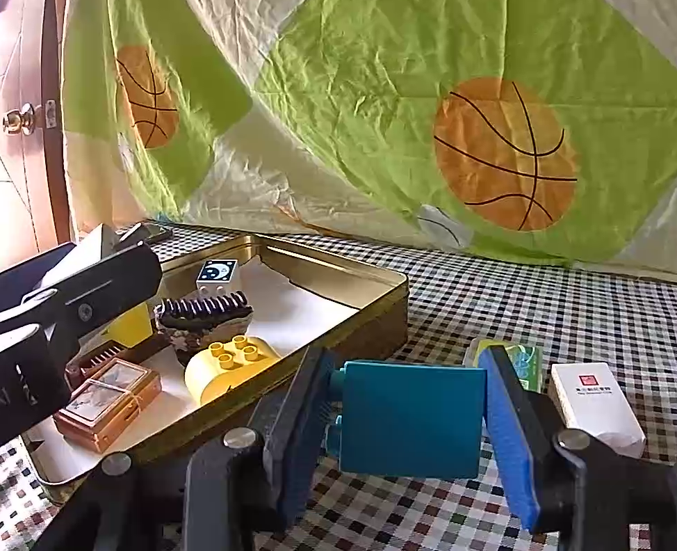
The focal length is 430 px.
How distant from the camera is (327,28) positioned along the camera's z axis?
0.424m

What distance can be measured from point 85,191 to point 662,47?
0.884m

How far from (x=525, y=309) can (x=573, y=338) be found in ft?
0.197

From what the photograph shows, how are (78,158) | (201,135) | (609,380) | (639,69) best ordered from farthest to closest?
(78,158) → (201,135) → (639,69) → (609,380)

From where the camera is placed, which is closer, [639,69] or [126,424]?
[126,424]

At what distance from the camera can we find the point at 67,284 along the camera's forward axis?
0.111m

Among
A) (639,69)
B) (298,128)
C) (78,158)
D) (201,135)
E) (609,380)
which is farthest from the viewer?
(78,158)

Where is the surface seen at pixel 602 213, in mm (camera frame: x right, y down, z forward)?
(272, -62, 379)

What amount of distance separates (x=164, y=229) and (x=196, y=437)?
48.7 centimetres

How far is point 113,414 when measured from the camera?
223mm

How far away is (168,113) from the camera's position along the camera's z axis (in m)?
0.564

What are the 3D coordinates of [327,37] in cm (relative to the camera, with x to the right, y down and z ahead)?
(-2.1, -26.5, 42.9)

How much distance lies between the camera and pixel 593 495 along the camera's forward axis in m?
0.056

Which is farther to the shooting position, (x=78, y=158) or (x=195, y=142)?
(x=78, y=158)

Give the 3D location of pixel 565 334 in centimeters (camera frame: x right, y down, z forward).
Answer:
(19.0, 5.3, 32.4)

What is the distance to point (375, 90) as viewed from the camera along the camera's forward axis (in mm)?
431

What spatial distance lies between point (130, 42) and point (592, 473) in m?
0.720

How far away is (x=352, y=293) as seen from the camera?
372mm

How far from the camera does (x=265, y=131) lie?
52.9 cm

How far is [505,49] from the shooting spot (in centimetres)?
35.8

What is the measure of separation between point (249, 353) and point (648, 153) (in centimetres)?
40.8

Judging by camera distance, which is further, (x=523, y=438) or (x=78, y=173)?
(x=78, y=173)
